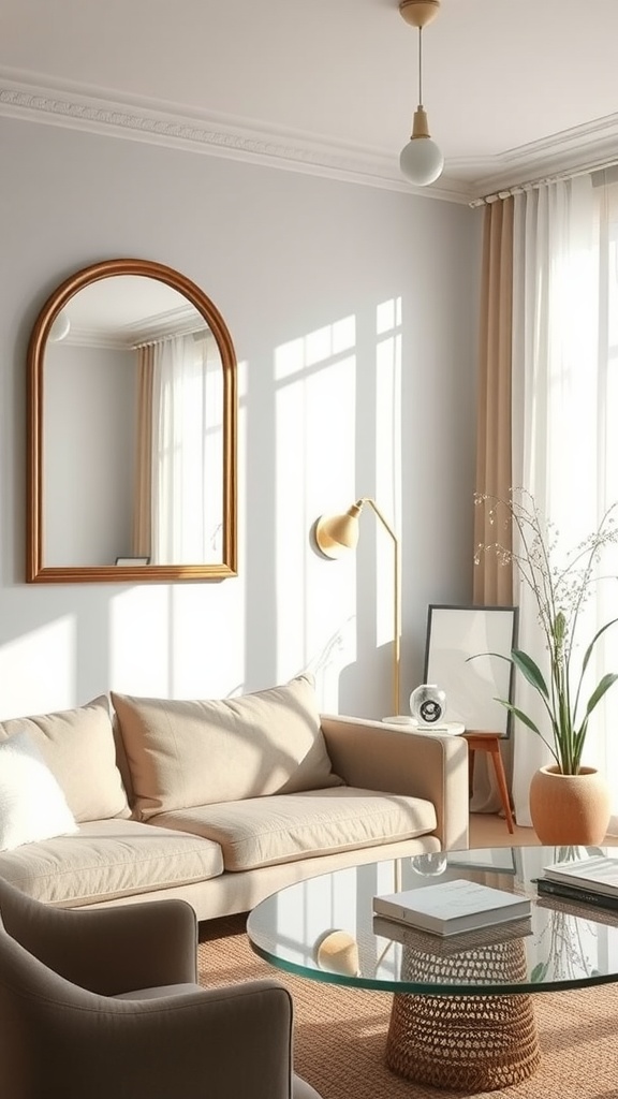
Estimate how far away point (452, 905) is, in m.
2.771
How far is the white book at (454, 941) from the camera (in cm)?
268.8
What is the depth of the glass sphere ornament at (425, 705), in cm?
490.2
